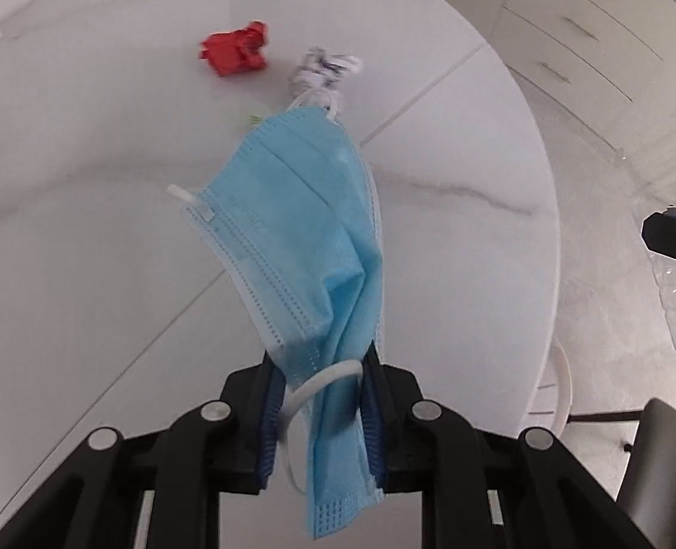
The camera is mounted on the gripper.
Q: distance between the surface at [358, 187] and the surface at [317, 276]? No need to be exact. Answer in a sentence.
The surface at [358, 187] and the surface at [317, 276] sit about 4cm from each other.
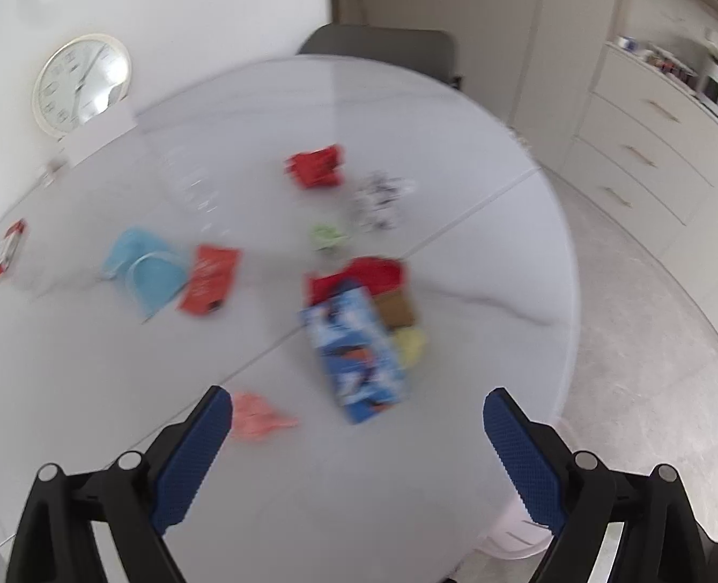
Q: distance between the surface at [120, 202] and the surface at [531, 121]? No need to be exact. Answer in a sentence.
The surface at [120, 202] and the surface at [531, 121] sit about 199cm from each other.
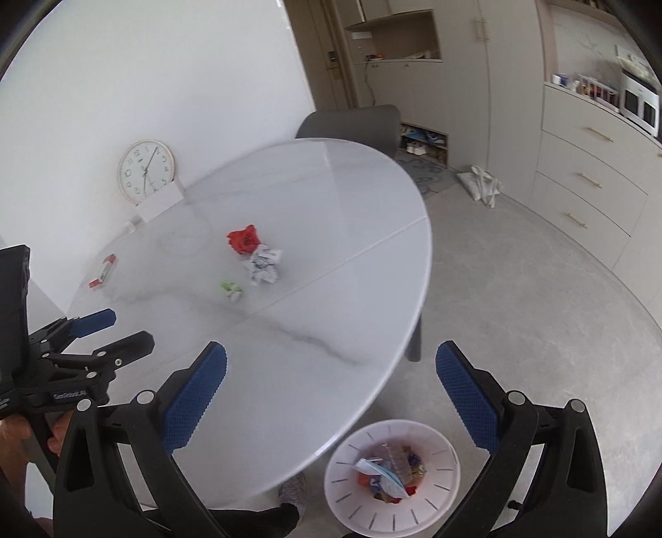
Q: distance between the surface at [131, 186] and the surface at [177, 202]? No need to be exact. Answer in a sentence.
The surface at [131, 186] and the surface at [177, 202] sit about 23cm from each other.
